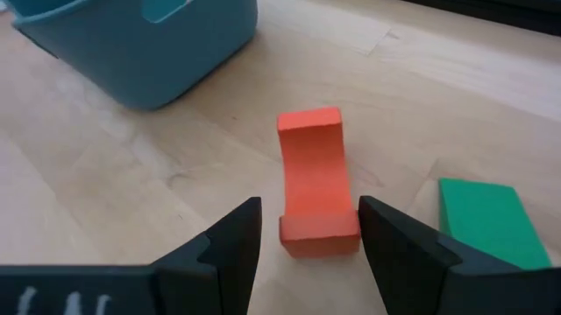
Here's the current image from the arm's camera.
* **distance camera to the red-orange arch-shaped block at [313, 178]:** 127 millimetres
* **width of the red-orange arch-shaped block at [313, 178] in scene:** 28 millimetres
* **the red-orange arch-shaped block at [313, 178] longest visible dimension:** 63 millimetres
* **3D distance between the red-orange arch-shaped block at [313, 178] and the green block at [486, 218]:** 69 millimetres
* **camera-to-green block at [486, 218] distance:** 109 millimetres
